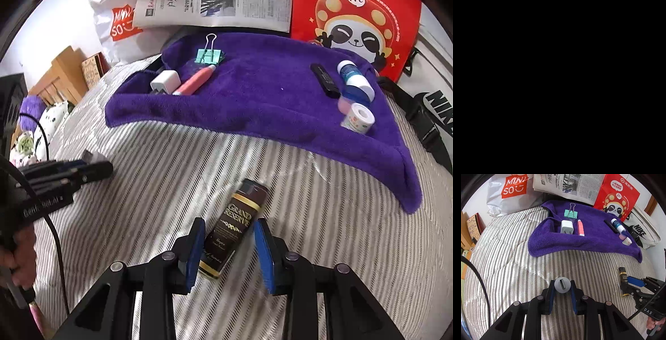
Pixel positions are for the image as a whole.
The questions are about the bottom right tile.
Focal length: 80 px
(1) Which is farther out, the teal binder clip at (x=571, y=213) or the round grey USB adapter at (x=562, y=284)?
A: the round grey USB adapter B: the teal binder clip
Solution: B
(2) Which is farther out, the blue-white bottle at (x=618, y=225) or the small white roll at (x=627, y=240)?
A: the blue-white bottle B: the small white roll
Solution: A
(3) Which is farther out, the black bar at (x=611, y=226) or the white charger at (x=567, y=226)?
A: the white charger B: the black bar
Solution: B
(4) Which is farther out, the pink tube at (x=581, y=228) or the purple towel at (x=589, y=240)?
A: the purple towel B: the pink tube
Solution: B
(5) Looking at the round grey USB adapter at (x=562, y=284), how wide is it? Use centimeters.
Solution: 2.3 centimeters.
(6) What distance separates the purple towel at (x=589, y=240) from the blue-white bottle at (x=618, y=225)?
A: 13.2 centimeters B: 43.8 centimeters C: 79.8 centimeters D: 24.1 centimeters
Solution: D
